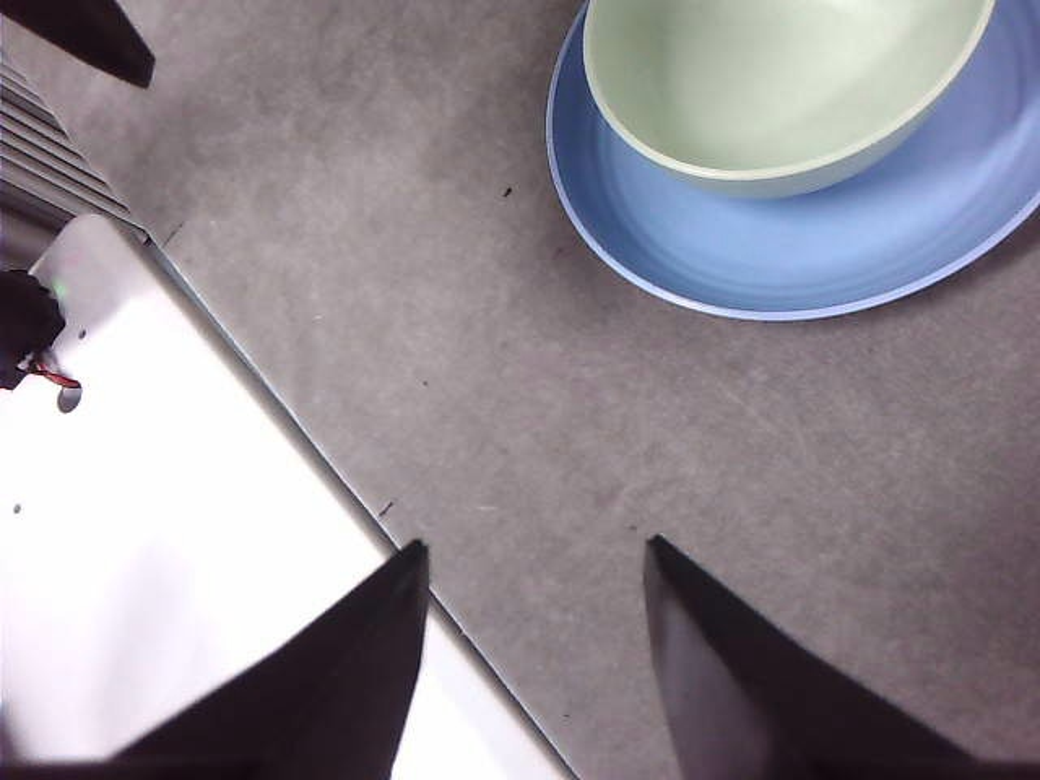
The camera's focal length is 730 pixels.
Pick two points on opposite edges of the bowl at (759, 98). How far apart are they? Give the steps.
Actual span ≈ 11.6 cm
Edge pixels: (595, 98), (938, 98)
Span in the image = 938 - 595 = 343 px
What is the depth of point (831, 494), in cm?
26.1
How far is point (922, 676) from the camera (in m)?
0.239
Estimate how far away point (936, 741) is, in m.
0.069
